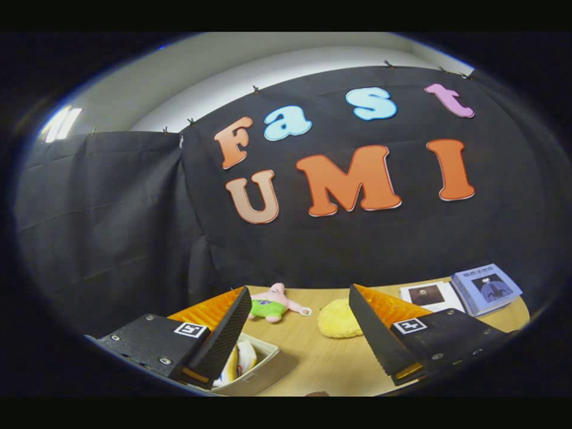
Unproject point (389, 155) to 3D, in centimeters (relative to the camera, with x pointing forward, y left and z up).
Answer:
(61.0, -37.3, 25.0)

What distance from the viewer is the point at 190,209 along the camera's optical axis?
107.9 centimetres

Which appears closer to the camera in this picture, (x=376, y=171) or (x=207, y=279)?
(x=376, y=171)

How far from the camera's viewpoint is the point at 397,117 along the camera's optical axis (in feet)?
1.85

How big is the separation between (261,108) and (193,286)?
1151 mm

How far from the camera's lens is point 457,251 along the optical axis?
0.54 metres

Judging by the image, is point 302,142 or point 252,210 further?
point 252,210

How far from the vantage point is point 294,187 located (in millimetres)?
783

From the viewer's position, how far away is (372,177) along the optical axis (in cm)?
64.9

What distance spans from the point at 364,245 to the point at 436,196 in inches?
14.15

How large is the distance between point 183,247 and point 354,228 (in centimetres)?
92.6

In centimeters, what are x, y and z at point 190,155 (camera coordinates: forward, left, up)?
(101.0, 56.8, 40.4)

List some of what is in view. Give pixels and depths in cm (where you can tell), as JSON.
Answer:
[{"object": "blue book", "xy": [486, 288]}, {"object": "pink star-shaped plush toy", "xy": [275, 302]}, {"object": "wooden desk", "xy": [323, 357], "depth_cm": 34.8}, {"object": "storage box", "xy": [263, 372]}]

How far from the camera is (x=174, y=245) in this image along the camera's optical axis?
3.173 ft

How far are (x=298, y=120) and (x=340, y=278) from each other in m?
0.79

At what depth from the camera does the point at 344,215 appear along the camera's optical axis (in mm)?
720

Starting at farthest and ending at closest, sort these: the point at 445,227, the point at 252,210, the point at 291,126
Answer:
the point at 252,210 > the point at 291,126 > the point at 445,227

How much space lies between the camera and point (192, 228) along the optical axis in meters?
1.07
